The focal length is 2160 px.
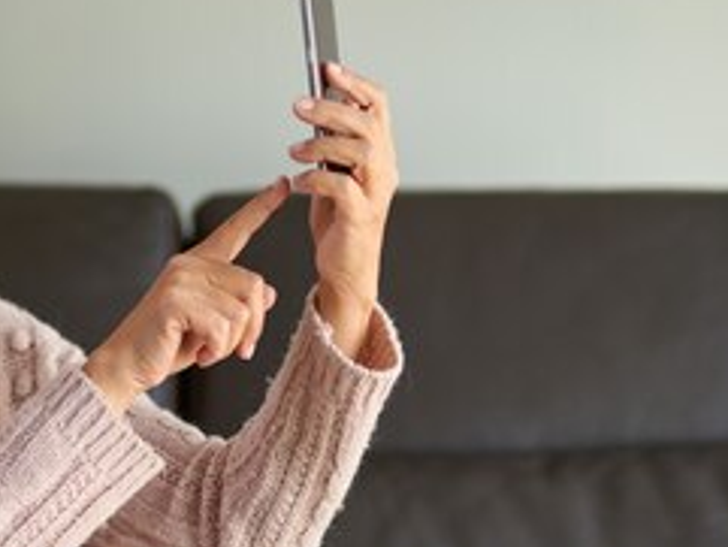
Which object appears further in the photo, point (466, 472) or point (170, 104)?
point (170, 104)

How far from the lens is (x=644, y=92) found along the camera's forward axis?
2484 mm

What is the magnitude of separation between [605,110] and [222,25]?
45 cm

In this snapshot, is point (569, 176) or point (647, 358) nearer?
point (647, 358)

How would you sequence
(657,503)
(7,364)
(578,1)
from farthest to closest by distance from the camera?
(578,1)
(657,503)
(7,364)

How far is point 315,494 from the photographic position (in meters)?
1.32

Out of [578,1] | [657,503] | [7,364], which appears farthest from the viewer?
[578,1]

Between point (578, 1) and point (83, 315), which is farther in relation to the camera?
point (578, 1)

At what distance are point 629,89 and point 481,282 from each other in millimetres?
453

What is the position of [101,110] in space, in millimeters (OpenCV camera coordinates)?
(-303, -188, 2480)

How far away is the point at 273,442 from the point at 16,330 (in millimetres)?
276

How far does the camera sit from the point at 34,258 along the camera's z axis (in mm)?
2090

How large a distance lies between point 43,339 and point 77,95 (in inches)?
38.9

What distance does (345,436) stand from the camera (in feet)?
4.25

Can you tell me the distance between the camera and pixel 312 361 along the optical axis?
1293 millimetres

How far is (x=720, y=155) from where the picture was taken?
2.49 metres

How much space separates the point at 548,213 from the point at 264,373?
1.11 feet

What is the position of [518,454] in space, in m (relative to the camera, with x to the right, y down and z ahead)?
(0.15, 0.17, 2.06)

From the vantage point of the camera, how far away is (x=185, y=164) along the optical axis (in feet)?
8.18

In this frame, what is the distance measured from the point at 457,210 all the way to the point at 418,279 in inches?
3.8

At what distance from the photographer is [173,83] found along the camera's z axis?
2474 mm

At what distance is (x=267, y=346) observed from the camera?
6.80 ft

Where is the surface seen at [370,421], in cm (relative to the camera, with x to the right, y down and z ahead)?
(0, 9, 130)
